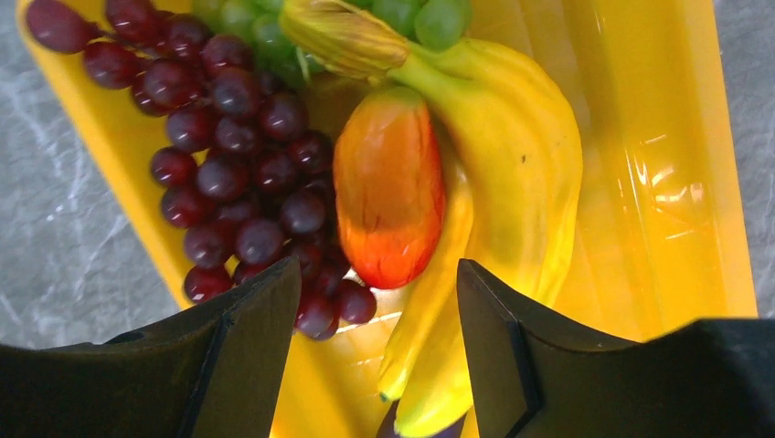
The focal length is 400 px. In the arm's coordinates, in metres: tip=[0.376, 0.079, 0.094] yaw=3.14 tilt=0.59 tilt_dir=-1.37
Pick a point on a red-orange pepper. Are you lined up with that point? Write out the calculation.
Red-orange pepper: pixel (388, 187)
Going straight down, the gripper lands at: (388, 246)
Gap right in the image: about 0.002 m
Gap up in the image: about 0.028 m
Image right, in the arm's axes = (cos(yaw), sin(yaw)) = (cos(3.14), sin(3.14)) = (-1.000, 0.002)
Image up, in the arm's axes = (-sin(yaw), cos(yaw)) = (-0.002, -1.000)
Move = gap right * image right + gap up * image up = 0.002 * (-1.000, 0.002) + 0.028 * (-0.002, -1.000) = (-0.002, -0.028) m
New position = tip + move = (0.376, 0.079) + (-0.002, -0.028) = (0.374, 0.051) m
Length of the move = sqrt((-0.002)^2 + (-0.028)^2) = 0.028 m
Lined up (within 0.02 m)? 0.028 >= 0.02, so no
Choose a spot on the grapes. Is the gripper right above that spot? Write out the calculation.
Grapes: pixel (227, 160)
Going straight down, the gripper lands at: (388, 246)
Gap right in the image: about -0.069 m
Gap up in the image: about 0.036 m
Image right, in the arm's axes = (cos(yaw), sin(yaw)) = (cos(3.14), sin(3.14)) = (-1.000, 0.002)
Image up, in the arm's axes = (-sin(yaw), cos(yaw)) = (-0.002, -1.000)
Move = gap right * image right + gap up * image up = -0.069 * (-1.000, 0.002) + 0.036 * (-0.002, -1.000) = (0.069, -0.036) m
New position = tip + move = (0.376, 0.079) + (0.069, -0.036) = (0.445, 0.043) m
Length of the move = sqrt(0.069^2 + (-0.036)^2) = 0.078 m
Lined up (within 0.02 m)? 0.078 >= 0.02, so no
